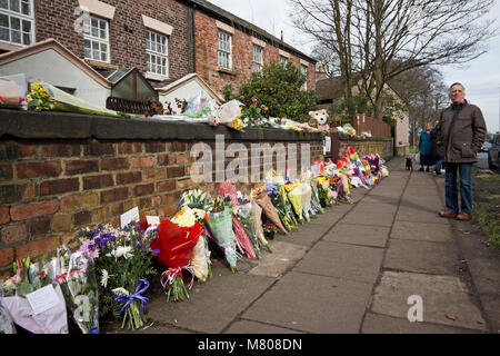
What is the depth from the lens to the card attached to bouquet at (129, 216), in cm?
290.7
